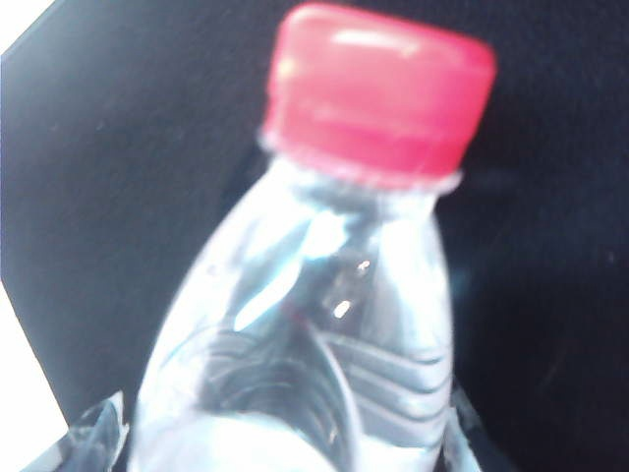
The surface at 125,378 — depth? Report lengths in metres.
0.192
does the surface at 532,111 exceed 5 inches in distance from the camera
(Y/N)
N
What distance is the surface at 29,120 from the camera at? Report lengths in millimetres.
167
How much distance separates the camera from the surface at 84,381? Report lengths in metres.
0.210
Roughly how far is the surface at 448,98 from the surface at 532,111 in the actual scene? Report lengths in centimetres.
1.6
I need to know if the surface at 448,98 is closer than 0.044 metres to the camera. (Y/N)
N
